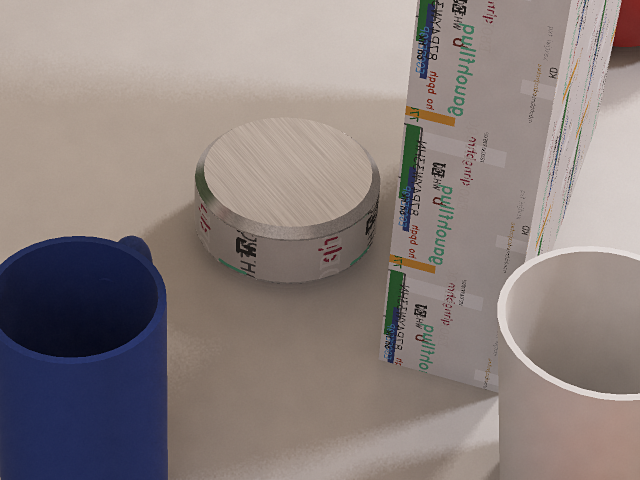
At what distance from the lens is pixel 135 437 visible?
0.659 metres

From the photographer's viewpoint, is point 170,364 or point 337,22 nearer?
point 170,364

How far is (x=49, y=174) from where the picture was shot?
0.861m

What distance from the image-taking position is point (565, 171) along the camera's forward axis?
2.615ft

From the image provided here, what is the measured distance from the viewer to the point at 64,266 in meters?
0.673

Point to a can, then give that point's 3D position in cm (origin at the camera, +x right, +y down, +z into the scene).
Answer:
(286, 200), at (-1.5, -1.8, 80.3)

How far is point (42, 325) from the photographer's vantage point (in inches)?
27.11

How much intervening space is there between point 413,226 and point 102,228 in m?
0.177

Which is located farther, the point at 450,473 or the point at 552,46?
the point at 450,473

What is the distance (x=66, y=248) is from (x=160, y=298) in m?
0.046

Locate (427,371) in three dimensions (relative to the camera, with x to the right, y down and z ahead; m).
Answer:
(0.047, 0.057, 0.776)

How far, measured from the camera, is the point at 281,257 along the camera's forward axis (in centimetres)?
79.8

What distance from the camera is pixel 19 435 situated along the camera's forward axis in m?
0.654

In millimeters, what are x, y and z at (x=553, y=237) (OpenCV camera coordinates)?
(108, -1, 827)

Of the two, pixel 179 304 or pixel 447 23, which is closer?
pixel 447 23

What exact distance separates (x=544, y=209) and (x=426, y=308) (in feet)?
0.211

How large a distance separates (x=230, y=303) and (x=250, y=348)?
0.029m

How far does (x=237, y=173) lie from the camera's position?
32.09 inches
